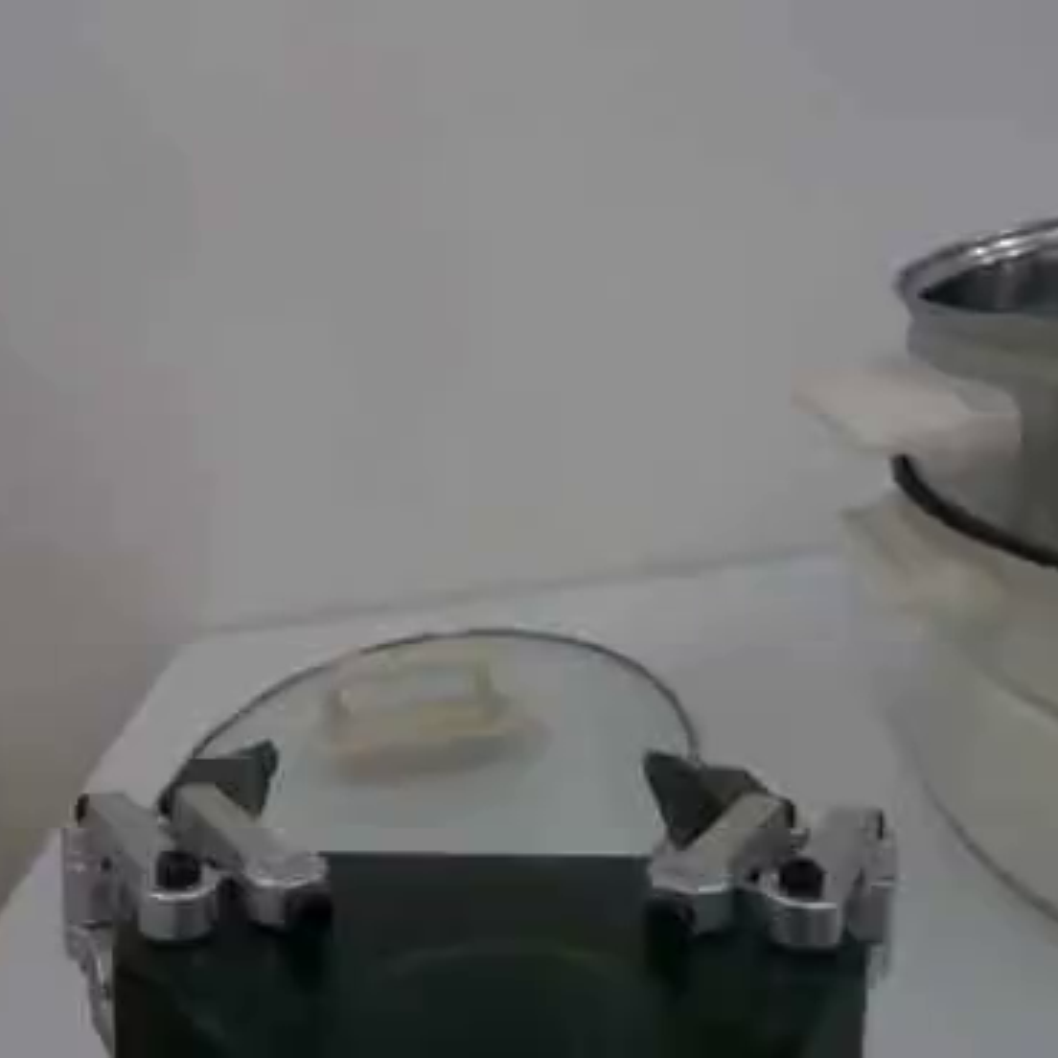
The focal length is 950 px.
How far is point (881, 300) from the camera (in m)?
0.581
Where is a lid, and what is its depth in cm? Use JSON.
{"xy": [464, 743], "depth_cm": 50.4}
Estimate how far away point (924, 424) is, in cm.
29.5
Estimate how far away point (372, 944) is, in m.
0.117
